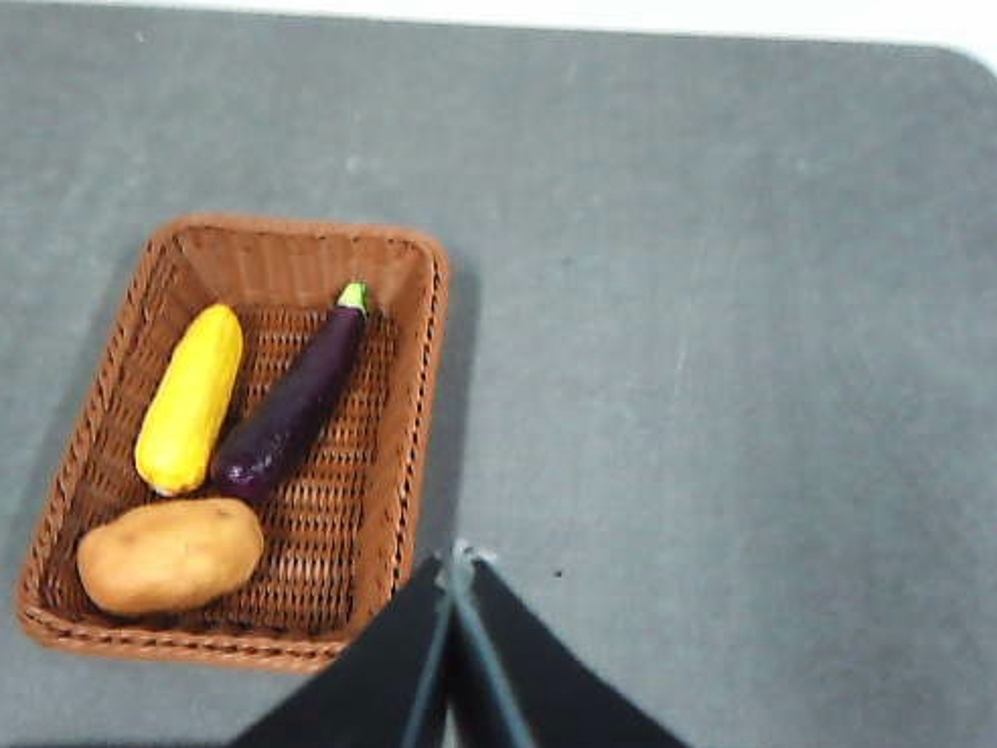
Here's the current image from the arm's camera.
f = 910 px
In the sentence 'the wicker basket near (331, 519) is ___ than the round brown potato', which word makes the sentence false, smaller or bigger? smaller
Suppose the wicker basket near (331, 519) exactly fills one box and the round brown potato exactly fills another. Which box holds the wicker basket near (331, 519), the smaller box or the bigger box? the bigger box
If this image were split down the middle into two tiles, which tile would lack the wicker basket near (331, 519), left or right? right
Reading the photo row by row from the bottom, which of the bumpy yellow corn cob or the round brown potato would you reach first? the round brown potato
